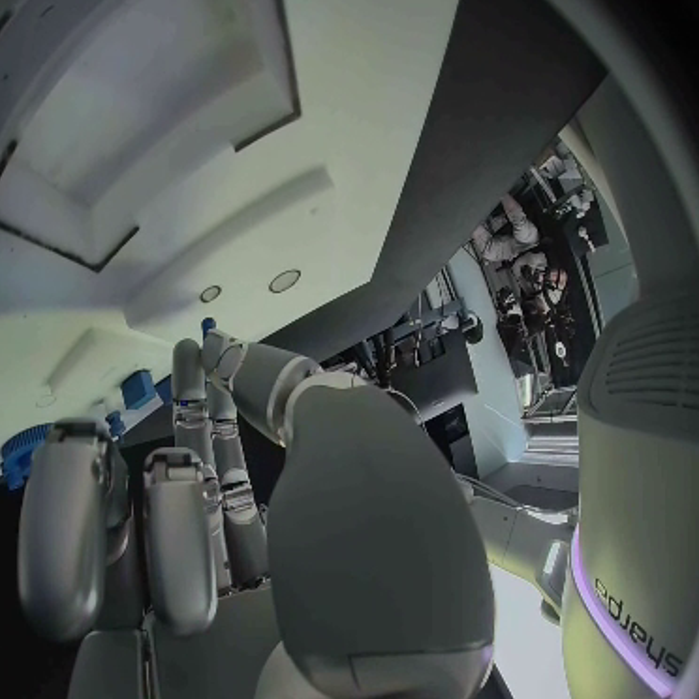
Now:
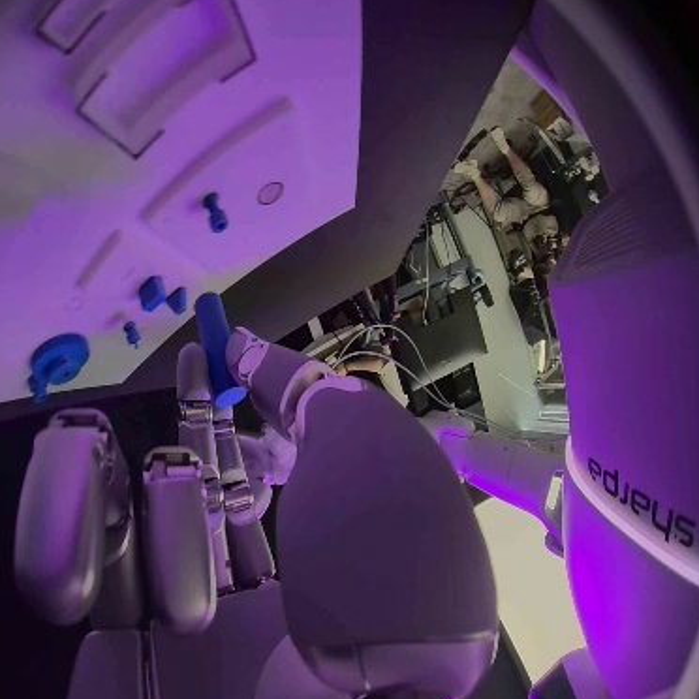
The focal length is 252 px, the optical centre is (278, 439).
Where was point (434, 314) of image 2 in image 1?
[426, 355]
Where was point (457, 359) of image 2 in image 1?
[447, 400]
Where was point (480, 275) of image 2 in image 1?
[472, 316]
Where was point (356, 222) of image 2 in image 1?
[366, 292]
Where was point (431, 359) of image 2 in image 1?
[422, 399]
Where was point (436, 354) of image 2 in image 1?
[427, 394]
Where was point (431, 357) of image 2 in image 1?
[422, 397]
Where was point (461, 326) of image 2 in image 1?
[452, 366]
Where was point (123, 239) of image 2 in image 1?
[98, 339]
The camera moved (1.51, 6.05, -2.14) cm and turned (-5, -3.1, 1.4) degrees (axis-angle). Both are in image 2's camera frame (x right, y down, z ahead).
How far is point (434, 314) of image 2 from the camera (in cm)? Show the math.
Match in image 1: (426, 355)
Lens distortion: too large to triangulate
Depth: about 124.5 cm
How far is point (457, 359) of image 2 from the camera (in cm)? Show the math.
Match in image 1: (447, 400)
Lens distortion: too large to triangulate
Depth: about 123.3 cm
